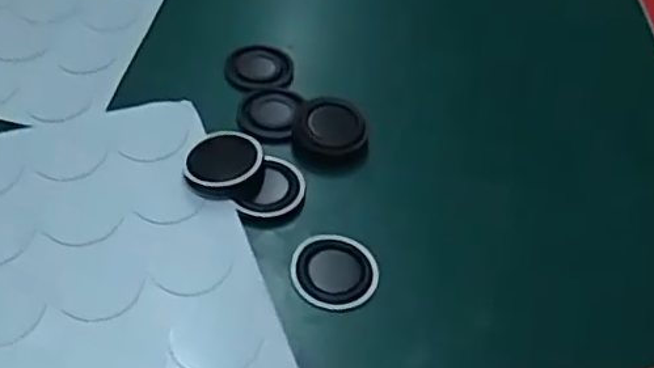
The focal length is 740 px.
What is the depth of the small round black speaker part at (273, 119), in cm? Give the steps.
Edge pixels: (237, 115), (296, 115)
Physical span ~ 3.2 cm
Span in pixels = 296 - 237 = 59 px
Distance = focal length * physical span / span in pixels = 740 * 3.2 / 59 = 40.1 cm
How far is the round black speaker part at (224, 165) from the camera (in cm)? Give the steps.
Edge pixels: (183, 168), (263, 169)
Physical span ~ 3.9 cm
Span in pixels = sqrt((263 - 183)**2 + (169 - 168)**2) = 80 px
Distance = focal length * physical span / span in pixels = 740 * 3.9 / 80 = 36.1 cm
